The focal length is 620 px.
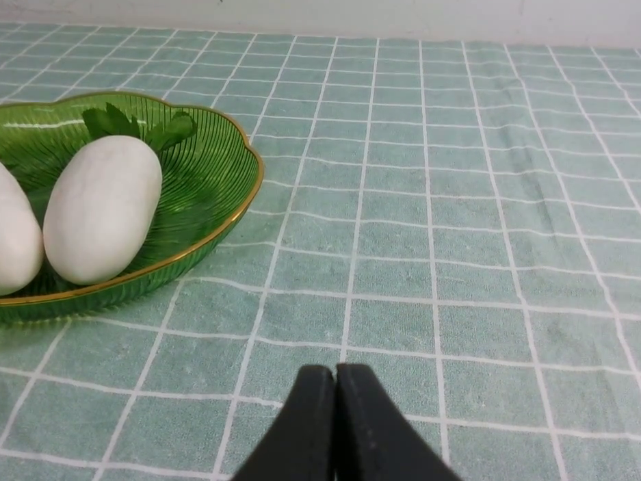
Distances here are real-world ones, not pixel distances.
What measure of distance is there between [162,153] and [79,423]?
0.800ft

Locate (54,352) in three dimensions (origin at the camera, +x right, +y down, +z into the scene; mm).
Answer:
(-134, 56, 311)

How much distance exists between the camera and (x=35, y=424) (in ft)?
0.910

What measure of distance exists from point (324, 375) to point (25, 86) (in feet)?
1.976

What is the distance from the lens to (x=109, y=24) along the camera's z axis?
768 mm

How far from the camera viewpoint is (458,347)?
320 mm

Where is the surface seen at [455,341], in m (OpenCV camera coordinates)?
(0.070, 0.053, 0.324)

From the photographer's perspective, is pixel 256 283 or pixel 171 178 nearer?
pixel 256 283

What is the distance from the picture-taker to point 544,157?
0.490 m

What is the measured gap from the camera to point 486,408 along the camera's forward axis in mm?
288

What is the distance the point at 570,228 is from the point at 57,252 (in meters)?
0.315

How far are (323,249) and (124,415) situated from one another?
15.9 centimetres

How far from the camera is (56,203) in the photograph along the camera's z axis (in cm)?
34.5

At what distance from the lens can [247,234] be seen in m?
0.401

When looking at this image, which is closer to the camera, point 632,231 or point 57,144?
point 632,231

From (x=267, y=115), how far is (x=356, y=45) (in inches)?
8.45

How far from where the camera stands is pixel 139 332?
0.325 meters

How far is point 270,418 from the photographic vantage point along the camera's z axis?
28.3cm

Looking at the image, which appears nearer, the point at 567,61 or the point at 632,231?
the point at 632,231

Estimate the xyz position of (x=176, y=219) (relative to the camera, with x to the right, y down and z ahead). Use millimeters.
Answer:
(-96, -14, 414)

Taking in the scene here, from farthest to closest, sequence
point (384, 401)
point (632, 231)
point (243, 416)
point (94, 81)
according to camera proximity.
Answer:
point (94, 81) > point (632, 231) > point (243, 416) > point (384, 401)

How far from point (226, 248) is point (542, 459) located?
8.43 inches

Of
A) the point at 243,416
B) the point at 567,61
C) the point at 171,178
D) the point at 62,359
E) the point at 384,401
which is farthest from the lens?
the point at 567,61
